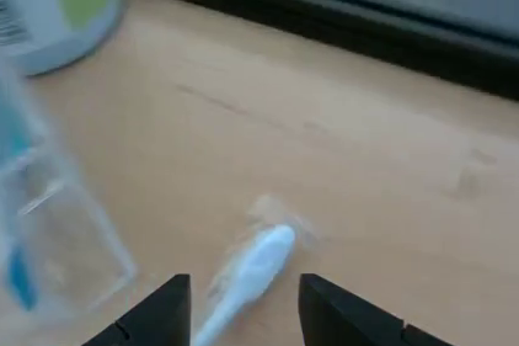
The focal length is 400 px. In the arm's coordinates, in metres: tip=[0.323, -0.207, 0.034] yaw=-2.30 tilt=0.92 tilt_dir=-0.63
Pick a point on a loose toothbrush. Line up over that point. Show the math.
Loose toothbrush: at (242, 285)
Spot straight below the gripper: (248, 327)
Offset right in the picture ≈ -0.001 m
Offset up in the picture ≈ 0.014 m
Picture right, in the arm's axes = (cos(yaw), sin(yaw)) = (cos(-2.30), sin(-2.30)) = (-0.666, -0.746)
Picture up, in the arm's axes = (-sin(yaw), cos(yaw)) = (0.746, -0.666)
Move = offset right · picture right + offset up · picture up = -0.001 · (-0.666, -0.746) + 0.014 · (0.746, -0.666) = (0.011, -0.009) m
New position = tip + move = (0.323, -0.207) + (0.011, -0.009) = (0.334, -0.216) m
Distance to move = √(0.011² + (-0.009)²) = 0.014 m
Lined up already (within 0.02 m)? 0.014 < 0.02, so yes
